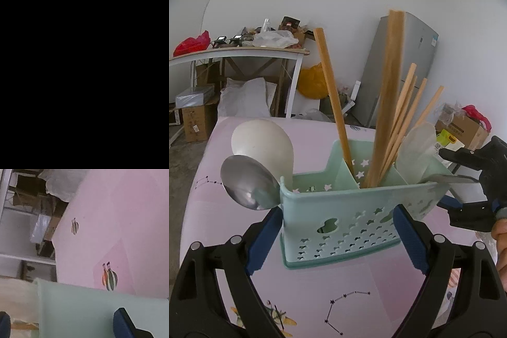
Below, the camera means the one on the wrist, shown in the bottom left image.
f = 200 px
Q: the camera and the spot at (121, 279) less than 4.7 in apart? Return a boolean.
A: False
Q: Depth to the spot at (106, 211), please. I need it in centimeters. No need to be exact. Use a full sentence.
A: The depth of the spot at (106, 211) is 36 cm.
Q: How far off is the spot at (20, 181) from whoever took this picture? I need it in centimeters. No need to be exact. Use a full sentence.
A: The distance from the camera to the spot at (20, 181) is 199 cm.
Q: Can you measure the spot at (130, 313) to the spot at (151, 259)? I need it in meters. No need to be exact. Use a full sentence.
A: Taking depth into account, the spot at (130, 313) and the spot at (151, 259) are 0.12 m apart.
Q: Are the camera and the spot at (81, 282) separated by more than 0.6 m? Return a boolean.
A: False
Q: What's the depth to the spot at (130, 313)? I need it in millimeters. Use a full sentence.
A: From the viewpoint of this photo, the spot at (130, 313) is 135 mm away.
